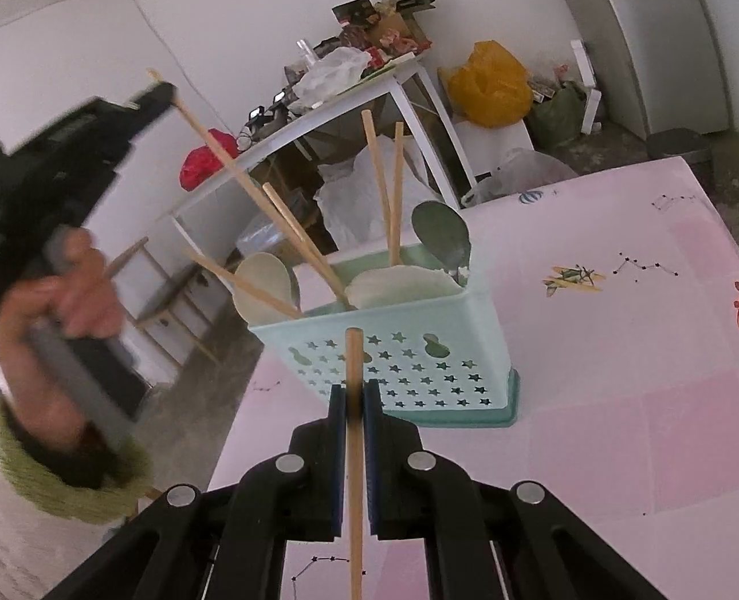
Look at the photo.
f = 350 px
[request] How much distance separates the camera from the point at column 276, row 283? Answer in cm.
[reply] The point at column 276, row 283 sits about 26.8 cm away.
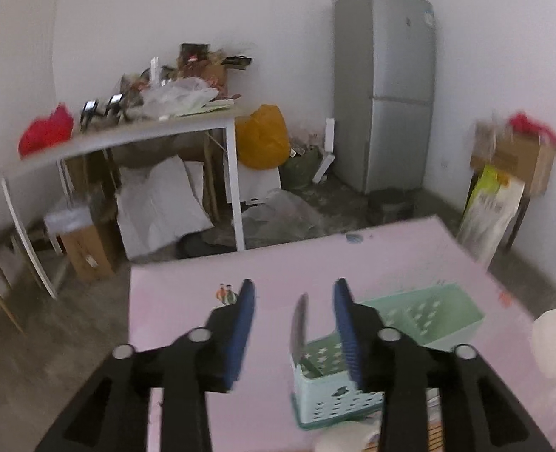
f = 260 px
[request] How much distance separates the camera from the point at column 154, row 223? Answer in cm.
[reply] The point at column 154, row 223 sits about 133.8 cm away.
